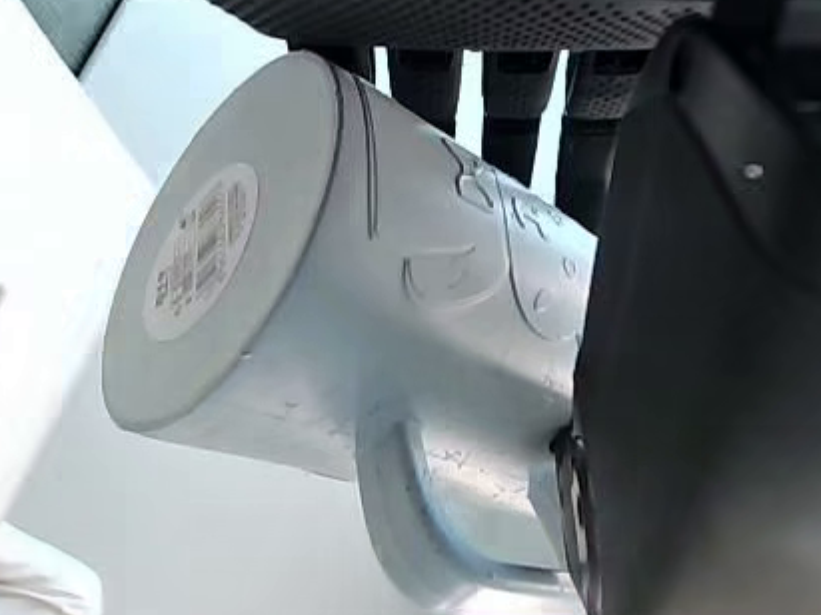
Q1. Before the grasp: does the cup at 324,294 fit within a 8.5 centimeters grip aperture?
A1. yep

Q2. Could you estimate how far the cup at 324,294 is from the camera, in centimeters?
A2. 7.4 centimeters

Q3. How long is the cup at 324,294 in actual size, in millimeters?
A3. 79 millimeters

